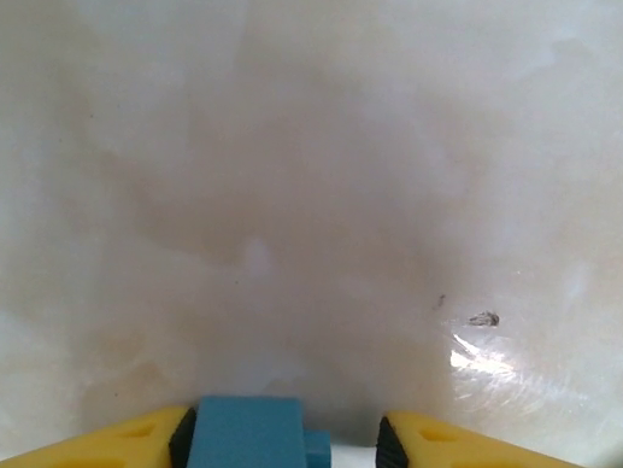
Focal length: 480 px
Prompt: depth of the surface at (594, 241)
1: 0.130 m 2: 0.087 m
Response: 2

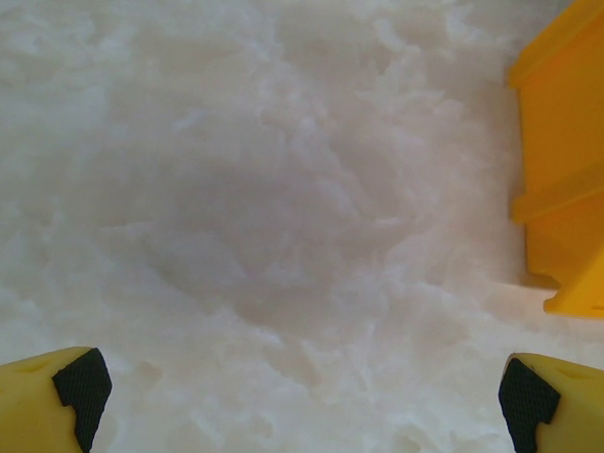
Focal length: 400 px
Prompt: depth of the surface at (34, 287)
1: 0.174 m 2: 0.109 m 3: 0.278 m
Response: 1

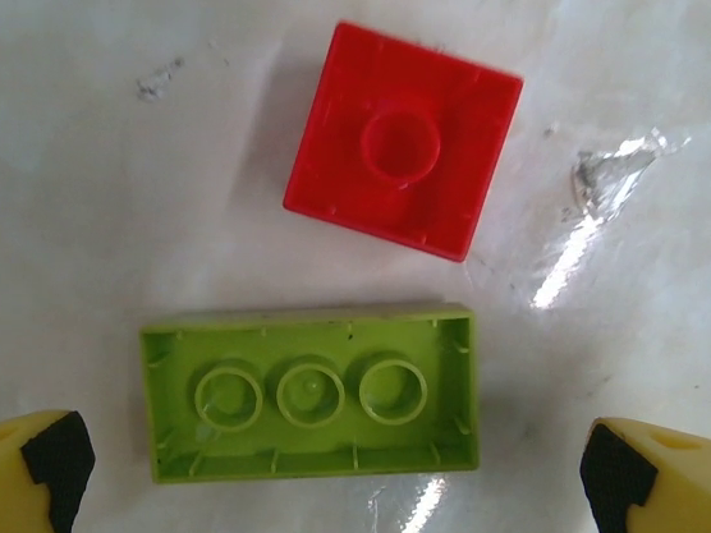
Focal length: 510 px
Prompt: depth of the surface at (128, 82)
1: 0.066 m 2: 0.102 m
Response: 2

